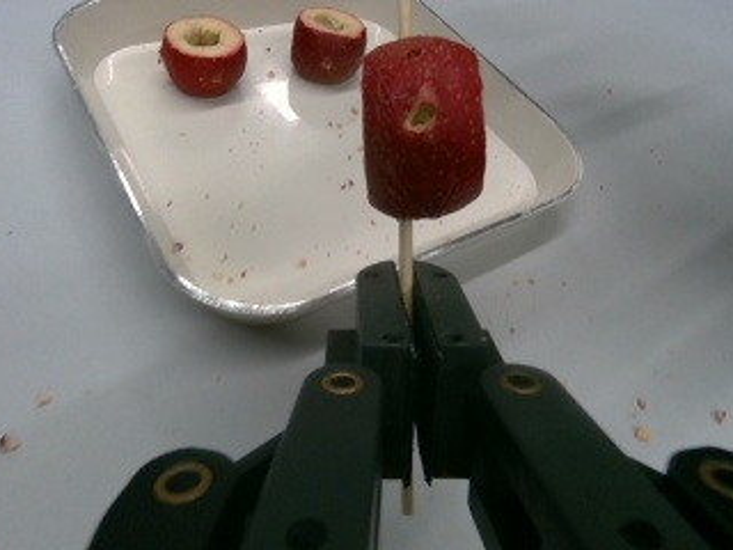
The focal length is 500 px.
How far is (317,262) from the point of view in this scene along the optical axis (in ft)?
0.487

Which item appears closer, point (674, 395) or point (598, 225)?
point (674, 395)

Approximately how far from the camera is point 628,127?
0.234m

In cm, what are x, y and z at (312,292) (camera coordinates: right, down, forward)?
(-1.6, 0.5, 14.2)

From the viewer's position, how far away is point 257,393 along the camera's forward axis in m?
0.125

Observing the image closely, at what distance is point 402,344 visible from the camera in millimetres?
76

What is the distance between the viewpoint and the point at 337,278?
5.77 inches

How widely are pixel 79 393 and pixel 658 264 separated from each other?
19.0 cm

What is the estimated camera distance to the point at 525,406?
0.211 ft

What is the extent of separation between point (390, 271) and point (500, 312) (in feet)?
0.226

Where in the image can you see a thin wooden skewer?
(406, 246)

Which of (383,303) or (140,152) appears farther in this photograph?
(140,152)

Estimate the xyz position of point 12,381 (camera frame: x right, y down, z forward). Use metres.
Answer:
(-0.084, 0.025, 0.114)

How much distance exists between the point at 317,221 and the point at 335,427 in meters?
0.104

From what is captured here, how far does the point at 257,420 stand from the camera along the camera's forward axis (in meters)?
0.121

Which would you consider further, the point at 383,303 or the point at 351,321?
the point at 351,321

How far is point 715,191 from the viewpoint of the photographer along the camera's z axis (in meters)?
0.218

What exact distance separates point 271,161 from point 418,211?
0.098 meters
